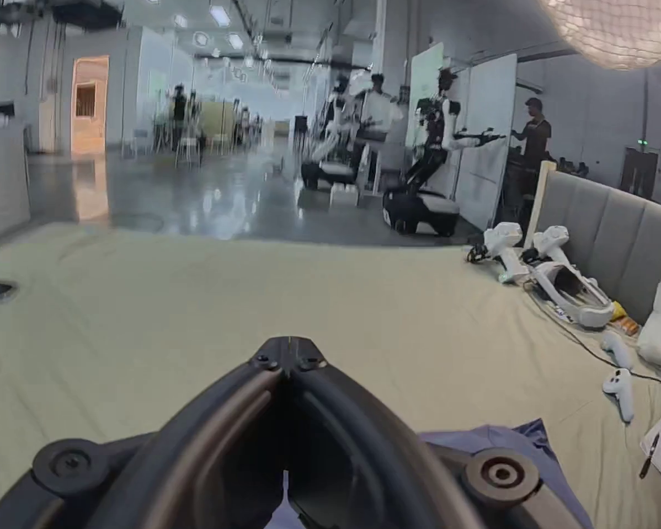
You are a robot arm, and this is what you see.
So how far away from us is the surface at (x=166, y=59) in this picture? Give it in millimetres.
~5231 mm

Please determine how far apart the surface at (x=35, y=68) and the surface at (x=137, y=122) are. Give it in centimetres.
~281.2 cm

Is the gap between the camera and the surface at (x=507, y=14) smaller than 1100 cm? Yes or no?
yes

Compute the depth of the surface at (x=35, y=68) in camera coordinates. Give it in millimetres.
~3457 mm

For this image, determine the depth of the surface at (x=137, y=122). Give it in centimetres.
~507.8 cm

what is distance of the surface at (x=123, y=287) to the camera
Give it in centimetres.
~62.2 cm

